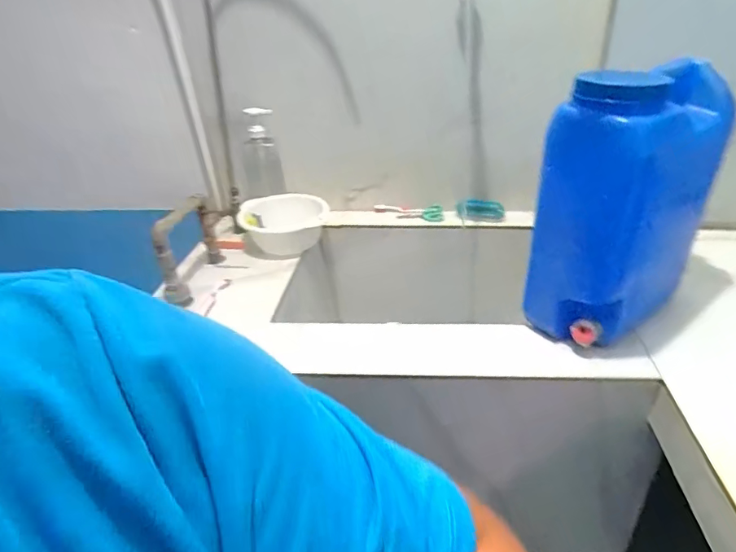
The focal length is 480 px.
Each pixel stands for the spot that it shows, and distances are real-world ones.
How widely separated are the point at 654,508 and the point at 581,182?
2.285 feet

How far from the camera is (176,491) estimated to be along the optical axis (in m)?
0.163

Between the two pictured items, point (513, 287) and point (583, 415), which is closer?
point (583, 415)

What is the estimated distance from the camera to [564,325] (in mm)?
764

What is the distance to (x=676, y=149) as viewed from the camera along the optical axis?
628 millimetres

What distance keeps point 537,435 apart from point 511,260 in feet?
1.706

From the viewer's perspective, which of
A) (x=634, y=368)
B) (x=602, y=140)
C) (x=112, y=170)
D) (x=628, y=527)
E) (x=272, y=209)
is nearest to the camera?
(x=602, y=140)

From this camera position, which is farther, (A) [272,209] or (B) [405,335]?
(A) [272,209]

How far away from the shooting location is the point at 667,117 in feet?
1.952

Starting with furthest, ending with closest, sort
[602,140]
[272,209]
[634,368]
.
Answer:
[272,209] → [634,368] → [602,140]

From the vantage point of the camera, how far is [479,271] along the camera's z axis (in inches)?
47.91

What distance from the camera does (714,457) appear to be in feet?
2.091

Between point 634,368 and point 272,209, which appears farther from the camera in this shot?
point 272,209

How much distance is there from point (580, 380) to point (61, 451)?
72.0cm

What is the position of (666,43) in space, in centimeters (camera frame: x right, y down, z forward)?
(63.3, -49.3, 95.3)

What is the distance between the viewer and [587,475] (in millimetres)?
830

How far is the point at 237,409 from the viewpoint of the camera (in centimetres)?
19.1

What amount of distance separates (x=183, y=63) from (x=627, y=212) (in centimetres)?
101.1

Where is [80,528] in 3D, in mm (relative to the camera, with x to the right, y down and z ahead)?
(-84, 74, 148)

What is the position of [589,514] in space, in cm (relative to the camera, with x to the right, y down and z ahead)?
(42.7, 46.1, 88.0)

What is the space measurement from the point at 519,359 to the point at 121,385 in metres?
0.686

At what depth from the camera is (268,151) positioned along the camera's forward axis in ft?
3.819

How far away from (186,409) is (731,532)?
0.759 m
